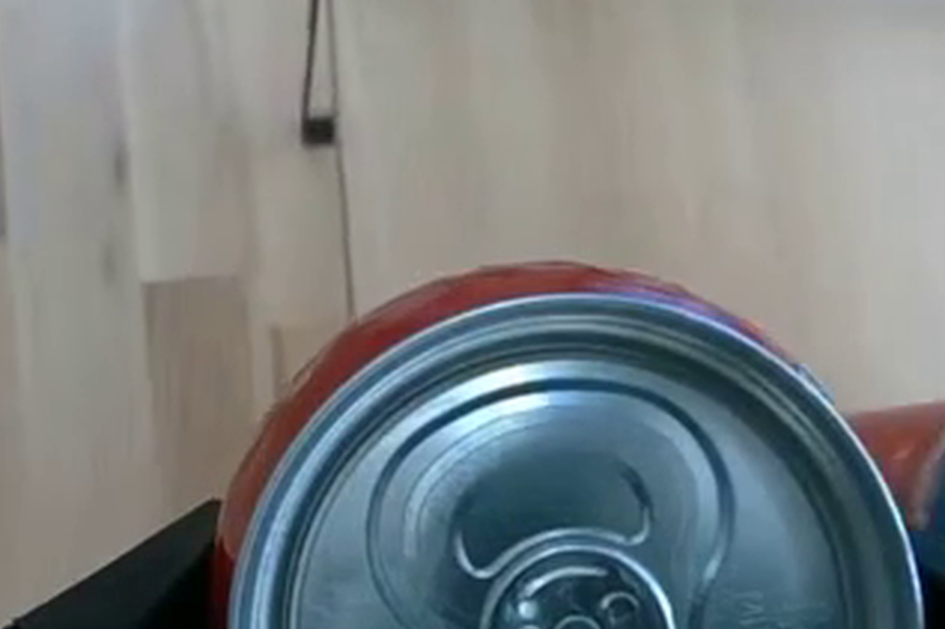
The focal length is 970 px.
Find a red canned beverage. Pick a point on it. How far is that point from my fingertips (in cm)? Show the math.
Where the fingertips would meet: pixel (565, 542), depth ≈ 10.9 cm
Red canned beverage: pixel (576, 624), depth ≈ 8.0 cm
Ahead = object depth - fingertip depth = 8.0 - 10.9 = -2.9 cm
Right of the fingertips ≈ -0.2 cm
Down from the fingertips ≈ 0.2 cm
Distance = √(ahead² + right² + down²) = √((-2.9)² + (-0.2)² + 0.2²) = 2.9 cm
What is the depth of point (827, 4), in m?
0.253
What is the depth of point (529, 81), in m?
0.234
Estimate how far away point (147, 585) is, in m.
0.083
